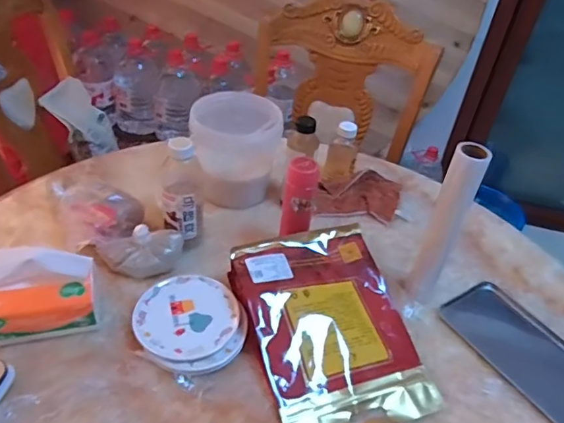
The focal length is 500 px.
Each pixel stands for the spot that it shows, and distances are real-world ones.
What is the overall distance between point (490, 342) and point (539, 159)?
1.773 metres

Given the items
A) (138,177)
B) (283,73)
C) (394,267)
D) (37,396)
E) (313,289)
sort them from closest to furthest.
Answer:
(37,396), (313,289), (394,267), (138,177), (283,73)

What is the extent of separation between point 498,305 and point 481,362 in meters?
0.137

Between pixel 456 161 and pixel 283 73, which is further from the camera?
pixel 283 73

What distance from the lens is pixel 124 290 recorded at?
0.831 meters

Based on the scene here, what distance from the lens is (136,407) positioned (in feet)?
2.228

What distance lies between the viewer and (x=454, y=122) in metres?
2.001

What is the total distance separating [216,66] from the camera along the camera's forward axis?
1703 millimetres

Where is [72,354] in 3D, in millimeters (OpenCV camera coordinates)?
(-308, 211, 735)

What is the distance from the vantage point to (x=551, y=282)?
95.0cm

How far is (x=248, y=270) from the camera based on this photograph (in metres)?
0.790

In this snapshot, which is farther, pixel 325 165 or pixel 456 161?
pixel 325 165

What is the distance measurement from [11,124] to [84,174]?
1.400 ft

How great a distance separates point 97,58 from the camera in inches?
71.38

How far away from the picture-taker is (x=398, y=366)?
29.57 inches

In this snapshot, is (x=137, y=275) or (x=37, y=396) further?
(x=137, y=275)

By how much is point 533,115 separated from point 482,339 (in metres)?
1.788

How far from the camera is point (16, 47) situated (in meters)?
1.331

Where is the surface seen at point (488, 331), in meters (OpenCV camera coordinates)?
(0.349, 0.203, 0.834)

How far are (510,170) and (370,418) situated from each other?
2050mm

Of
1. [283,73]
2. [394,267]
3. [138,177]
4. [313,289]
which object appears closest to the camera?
[313,289]

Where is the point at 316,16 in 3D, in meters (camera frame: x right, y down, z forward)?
(0.090, -0.506, 1.285)

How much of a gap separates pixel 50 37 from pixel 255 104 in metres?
0.777
